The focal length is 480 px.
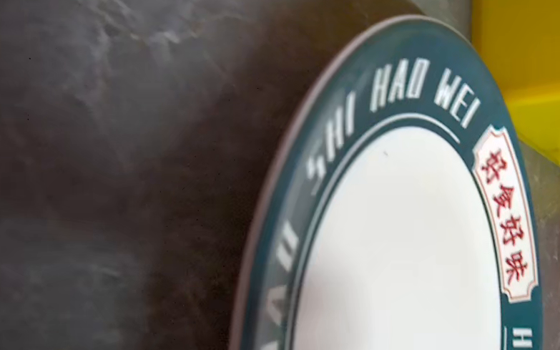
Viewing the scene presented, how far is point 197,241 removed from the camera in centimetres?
10.2

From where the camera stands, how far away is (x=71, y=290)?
0.277 feet

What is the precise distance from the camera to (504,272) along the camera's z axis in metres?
0.198

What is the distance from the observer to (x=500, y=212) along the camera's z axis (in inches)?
7.67

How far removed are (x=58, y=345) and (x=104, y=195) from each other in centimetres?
2.4

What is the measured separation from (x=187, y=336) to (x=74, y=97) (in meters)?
0.045

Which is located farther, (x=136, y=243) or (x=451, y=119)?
(x=451, y=119)

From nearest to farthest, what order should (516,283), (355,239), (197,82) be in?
(197,82)
(355,239)
(516,283)

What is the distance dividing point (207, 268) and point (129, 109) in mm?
32

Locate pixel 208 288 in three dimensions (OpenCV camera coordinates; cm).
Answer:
(-1.4, 2.2, 10.2)

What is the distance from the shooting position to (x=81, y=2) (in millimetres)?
91

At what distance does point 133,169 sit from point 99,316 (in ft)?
0.081

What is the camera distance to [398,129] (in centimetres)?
14.3

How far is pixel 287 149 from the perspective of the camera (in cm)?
9.4

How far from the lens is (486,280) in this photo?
0.626 feet

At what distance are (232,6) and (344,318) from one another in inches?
2.92

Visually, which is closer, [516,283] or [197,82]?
[197,82]

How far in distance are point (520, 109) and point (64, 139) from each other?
0.180 meters

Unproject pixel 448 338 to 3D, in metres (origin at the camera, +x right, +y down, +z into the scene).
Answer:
(0.062, 0.056, 0.164)

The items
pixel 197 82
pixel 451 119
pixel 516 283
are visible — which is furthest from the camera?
pixel 516 283

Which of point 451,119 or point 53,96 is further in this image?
point 451,119

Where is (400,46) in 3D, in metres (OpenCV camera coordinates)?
(0.033, -0.031, 0.128)

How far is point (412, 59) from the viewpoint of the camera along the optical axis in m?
0.136
